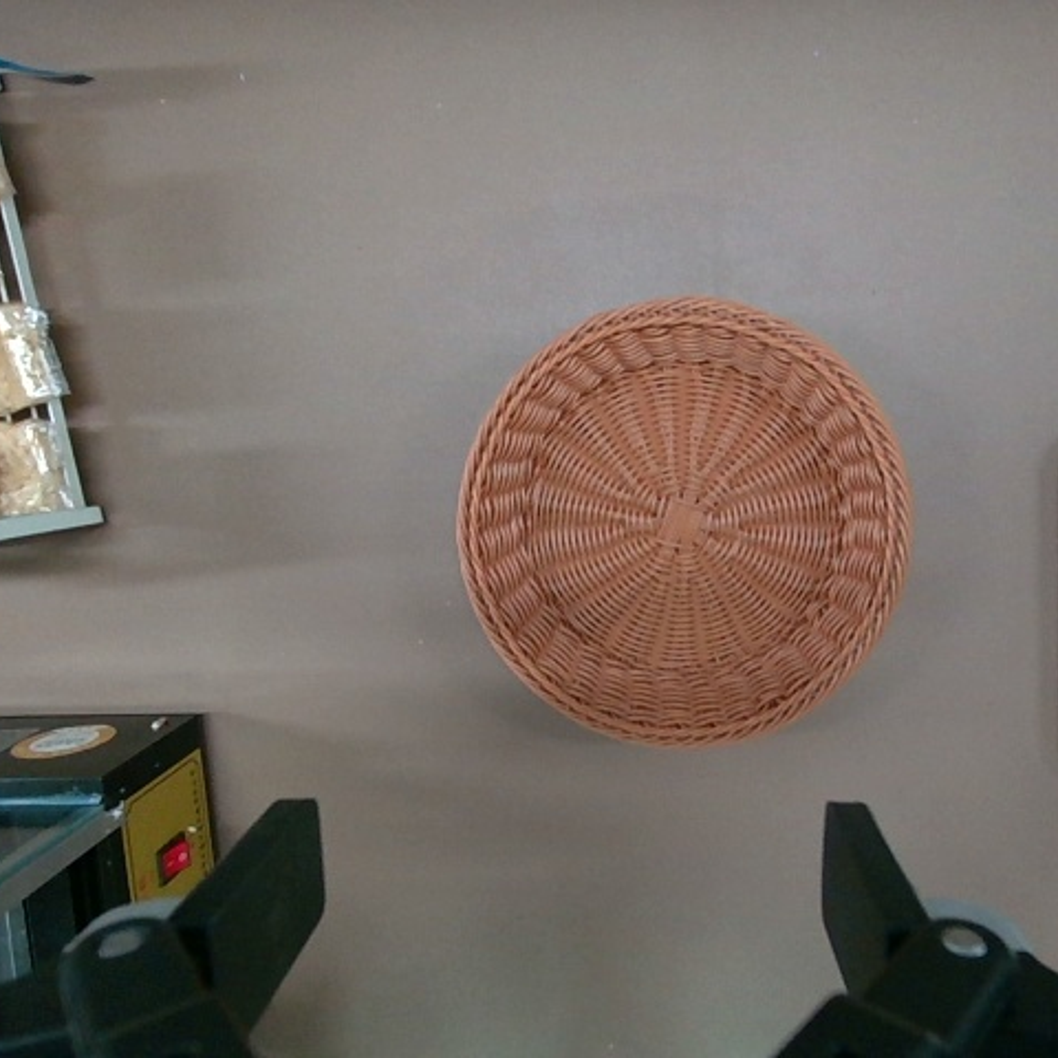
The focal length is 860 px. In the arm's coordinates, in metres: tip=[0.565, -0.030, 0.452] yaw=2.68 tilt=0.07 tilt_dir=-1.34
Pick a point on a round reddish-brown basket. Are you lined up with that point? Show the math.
Round reddish-brown basket: pixel (684, 530)
Where the gripper would land: (648, 544)
Error right in the image ~ 0.025 m
Error up in the image ~ 0.010 m
Image right, in the arm's axes = (cos(yaw), sin(yaw)) = (cos(2.68), sin(2.68)) = (-0.895, 0.445)
Image up, in the arm's axes = (-sin(yaw), cos(yaw)) = (-0.445, -0.895)
Move = error right * image right + error up * image up = 0.025 * (-0.895, 0.445) + 0.010 * (-0.445, -0.895) = (-0.027, 0.002) m
Target = tip + move = (0.565, -0.030) + (-0.027, 0.002) = (0.538, -0.028) m
Distance to move = sqrt((-0.027)**2 + 0.002**2) = 0.027 m
Lined up (within 0.02 m)? 0.027 >= 0.02, so no
